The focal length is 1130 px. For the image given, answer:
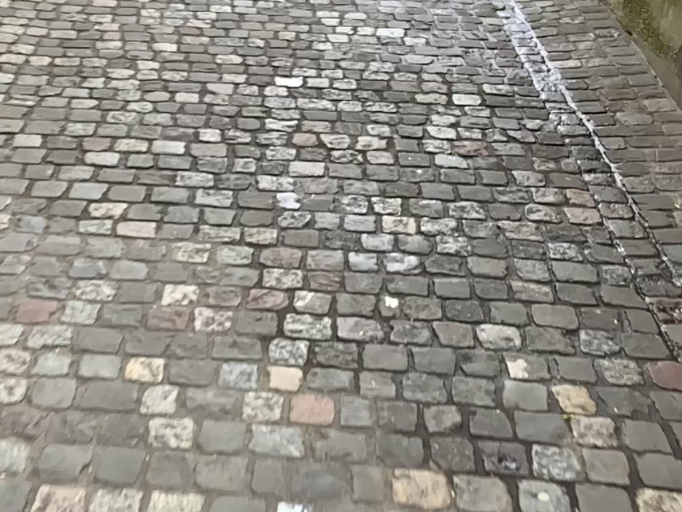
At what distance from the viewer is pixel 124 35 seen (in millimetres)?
4141

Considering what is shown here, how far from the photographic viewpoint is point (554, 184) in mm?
3243

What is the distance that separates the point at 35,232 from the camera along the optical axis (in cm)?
278

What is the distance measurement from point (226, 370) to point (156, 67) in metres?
1.83

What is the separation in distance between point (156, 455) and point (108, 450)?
0.09m

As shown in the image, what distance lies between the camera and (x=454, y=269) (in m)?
2.77

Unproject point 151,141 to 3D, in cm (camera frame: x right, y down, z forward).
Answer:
(-56, -34, 332)

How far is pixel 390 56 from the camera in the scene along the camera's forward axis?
4.11 metres

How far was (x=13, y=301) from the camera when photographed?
2486mm

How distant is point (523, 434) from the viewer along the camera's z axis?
7.23 feet

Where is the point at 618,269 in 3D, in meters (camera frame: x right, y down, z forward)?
(0.68, 0.03, 2.82)

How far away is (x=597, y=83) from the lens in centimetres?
396

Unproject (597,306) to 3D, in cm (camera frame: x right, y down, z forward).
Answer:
(59, 12, 266)

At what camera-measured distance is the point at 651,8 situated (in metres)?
4.12
